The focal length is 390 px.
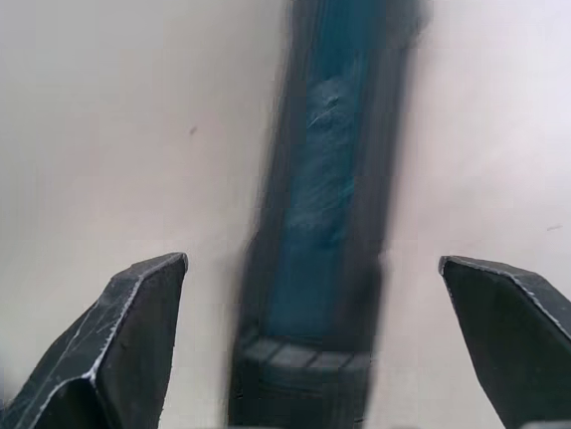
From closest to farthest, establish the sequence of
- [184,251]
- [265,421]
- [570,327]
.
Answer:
[570,327] < [265,421] < [184,251]

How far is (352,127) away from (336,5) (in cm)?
3.3

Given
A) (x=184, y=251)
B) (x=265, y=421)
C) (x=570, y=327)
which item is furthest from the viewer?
(x=184, y=251)

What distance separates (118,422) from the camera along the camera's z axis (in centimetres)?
6.1

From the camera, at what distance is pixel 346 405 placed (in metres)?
0.08

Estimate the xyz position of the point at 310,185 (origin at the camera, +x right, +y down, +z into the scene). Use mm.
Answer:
(6, -7, 93)

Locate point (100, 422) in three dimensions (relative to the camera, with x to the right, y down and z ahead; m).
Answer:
(-0.028, 0.032, 0.059)

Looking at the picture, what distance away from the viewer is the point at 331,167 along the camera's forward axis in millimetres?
93

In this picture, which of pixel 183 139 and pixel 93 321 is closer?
pixel 93 321

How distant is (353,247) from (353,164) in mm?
19

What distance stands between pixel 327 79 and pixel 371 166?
0.02 metres

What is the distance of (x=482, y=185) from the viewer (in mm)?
120

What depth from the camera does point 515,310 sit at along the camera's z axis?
0.239 feet

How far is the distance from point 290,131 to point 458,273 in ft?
0.17

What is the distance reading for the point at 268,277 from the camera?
91 mm

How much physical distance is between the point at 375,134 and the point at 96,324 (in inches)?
2.81

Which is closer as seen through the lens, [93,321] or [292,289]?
[93,321]

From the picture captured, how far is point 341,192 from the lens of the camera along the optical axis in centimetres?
9.0

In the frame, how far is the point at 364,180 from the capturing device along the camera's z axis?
9.2cm

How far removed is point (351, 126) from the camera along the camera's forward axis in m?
0.09

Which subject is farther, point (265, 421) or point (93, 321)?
point (265, 421)

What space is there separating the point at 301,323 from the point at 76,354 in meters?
0.04

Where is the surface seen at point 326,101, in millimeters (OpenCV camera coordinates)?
(10, -28, 96)
